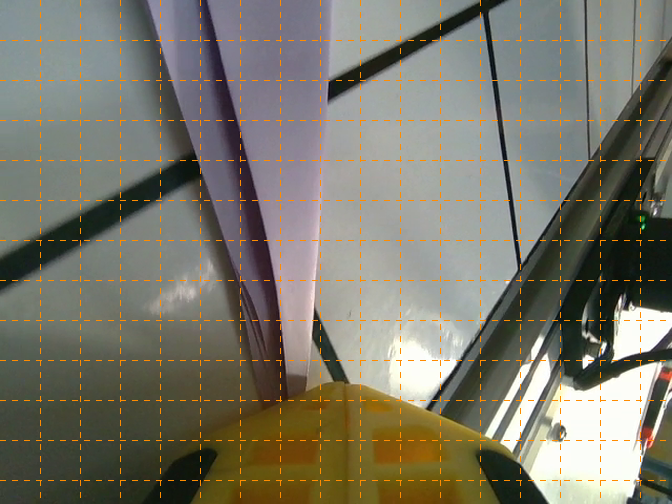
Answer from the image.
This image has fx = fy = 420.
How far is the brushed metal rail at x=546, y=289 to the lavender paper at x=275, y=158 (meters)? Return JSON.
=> {"answer_m": 0.181}
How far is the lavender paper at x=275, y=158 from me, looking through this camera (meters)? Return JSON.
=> {"answer_m": 0.078}
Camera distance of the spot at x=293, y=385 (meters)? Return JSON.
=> {"answer_m": 0.087}
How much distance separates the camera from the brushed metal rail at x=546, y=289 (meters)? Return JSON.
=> {"answer_m": 0.209}
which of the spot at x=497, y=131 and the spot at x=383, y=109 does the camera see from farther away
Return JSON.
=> {"answer": "spot at x=497, y=131"}
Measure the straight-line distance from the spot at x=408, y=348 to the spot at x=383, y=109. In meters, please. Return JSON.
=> {"answer_m": 0.066}
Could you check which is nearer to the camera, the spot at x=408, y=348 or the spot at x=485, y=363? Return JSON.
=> {"answer": "spot at x=408, y=348"}
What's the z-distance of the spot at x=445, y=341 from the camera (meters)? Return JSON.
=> {"answer_m": 0.135}
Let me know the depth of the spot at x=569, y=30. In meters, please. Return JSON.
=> {"answer_m": 0.179}
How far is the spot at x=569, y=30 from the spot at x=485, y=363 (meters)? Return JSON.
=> {"answer_m": 0.148}
